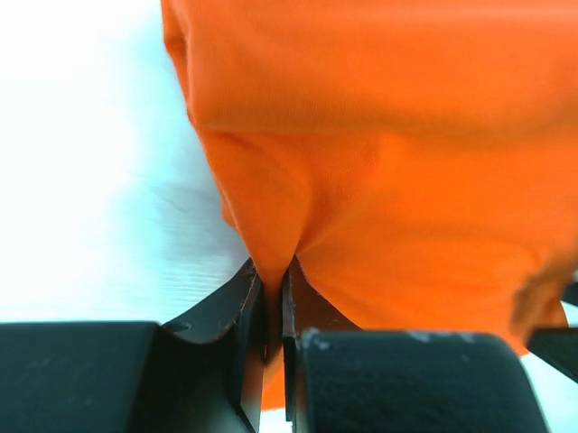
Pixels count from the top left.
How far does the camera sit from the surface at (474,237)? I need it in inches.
6.8 inches.
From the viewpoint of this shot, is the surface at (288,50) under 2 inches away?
No.
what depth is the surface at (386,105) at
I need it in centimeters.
13.0 centimeters.
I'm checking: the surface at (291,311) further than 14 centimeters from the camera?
No.
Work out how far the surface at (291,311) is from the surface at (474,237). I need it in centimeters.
12.7 centimeters.
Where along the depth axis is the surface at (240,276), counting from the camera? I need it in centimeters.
11.2 centimeters.
